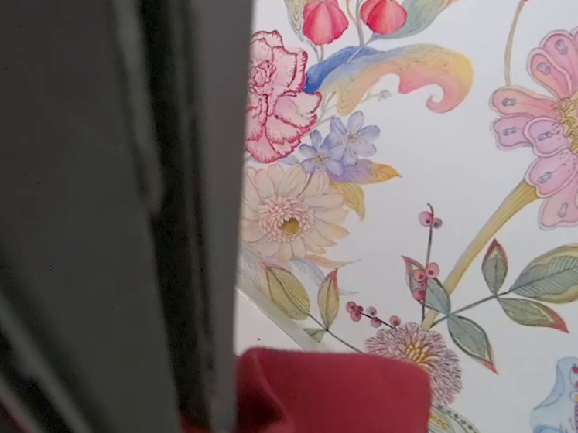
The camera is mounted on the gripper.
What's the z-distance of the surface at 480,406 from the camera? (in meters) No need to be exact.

Around 0.55 meters.

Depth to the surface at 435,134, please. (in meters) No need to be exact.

Around 0.50 meters.

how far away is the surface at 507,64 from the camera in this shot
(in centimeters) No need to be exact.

Around 47 centimeters.

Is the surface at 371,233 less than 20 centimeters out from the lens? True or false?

False.

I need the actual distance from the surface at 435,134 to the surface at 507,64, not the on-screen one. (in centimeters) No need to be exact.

Around 7 centimeters.

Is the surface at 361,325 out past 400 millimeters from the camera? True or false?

True.

